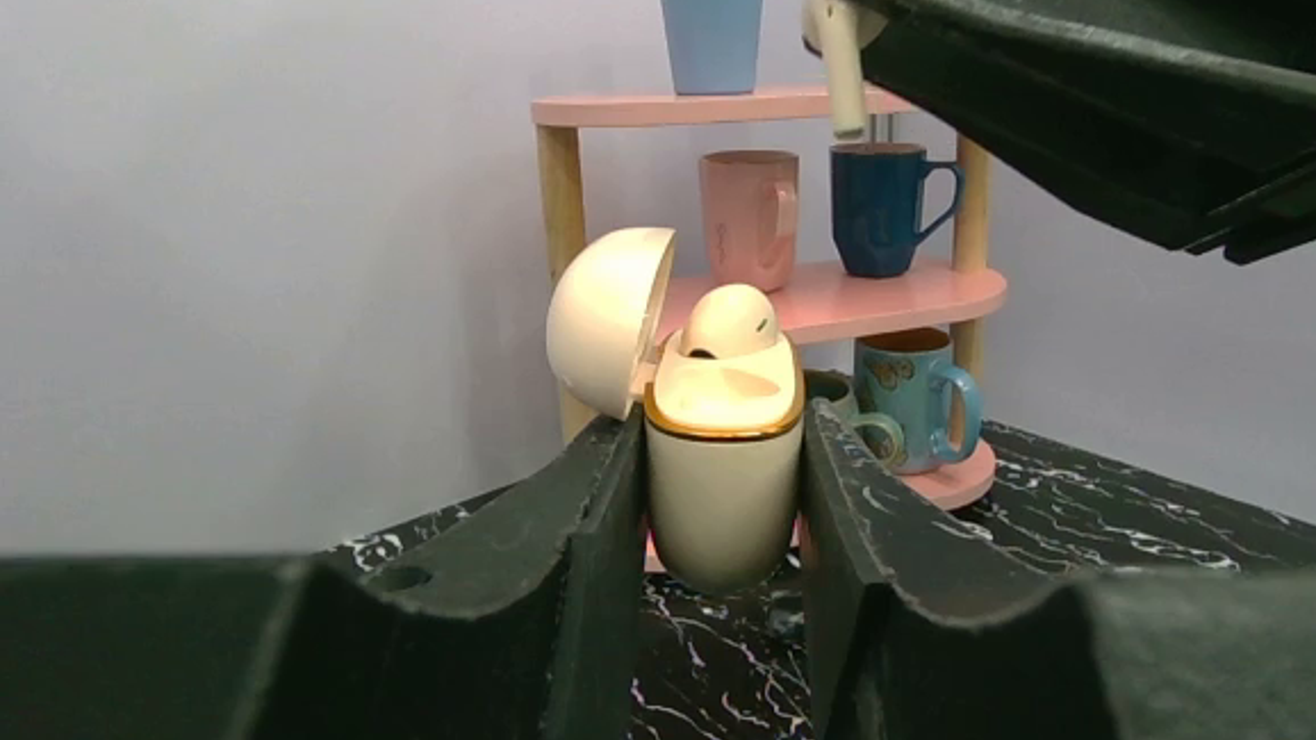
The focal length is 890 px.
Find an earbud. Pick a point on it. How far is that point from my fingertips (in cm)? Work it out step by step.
Where the fingertips would meet: at (720, 420), depth: about 14.9 cm
Earbud: at (731, 324), depth: about 12.6 cm
Ahead = object depth - fingertip depth = 12.6 - 14.9 = -2.3 cm
Right of the fingertips: about 0.2 cm
Down from the fingertips: about -1.6 cm
Straight-line distance = sqrt(ahead^2 + right^2 + down^2) = sqrt((-2.3)^2 + 0.2^2 + (-1.6)^2) = 2.8 cm
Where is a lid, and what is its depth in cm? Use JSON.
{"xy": [609, 294], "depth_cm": 13.0}
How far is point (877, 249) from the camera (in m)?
0.779
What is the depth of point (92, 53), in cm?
56.6
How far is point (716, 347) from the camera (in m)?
0.125
